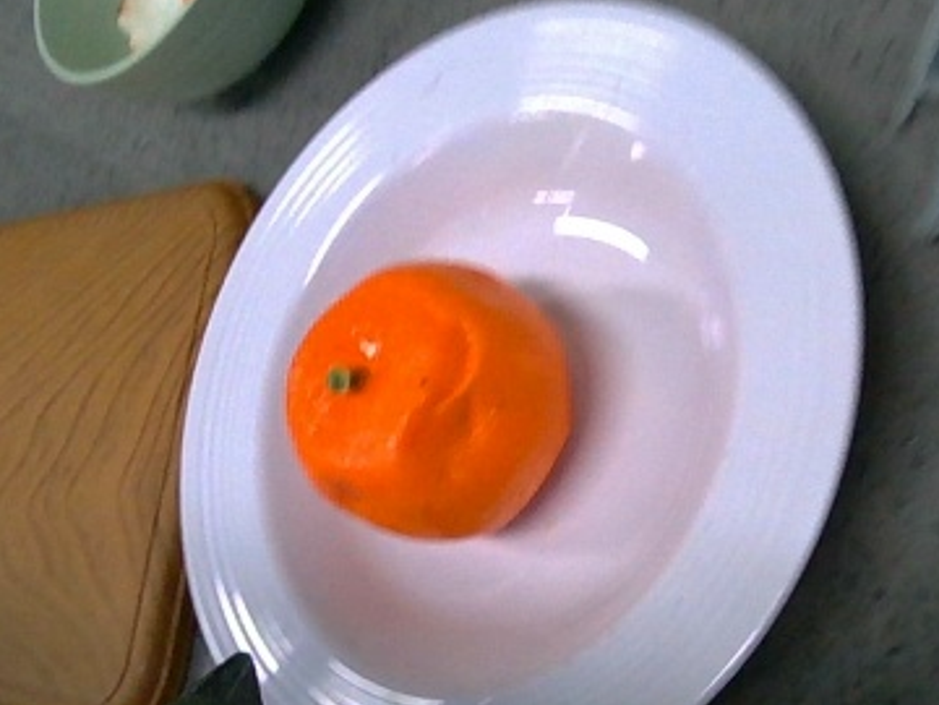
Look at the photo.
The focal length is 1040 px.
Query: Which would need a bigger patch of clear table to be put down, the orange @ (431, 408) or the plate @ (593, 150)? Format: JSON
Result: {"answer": "the plate"}
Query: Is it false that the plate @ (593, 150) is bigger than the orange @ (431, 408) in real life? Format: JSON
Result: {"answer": "no"}
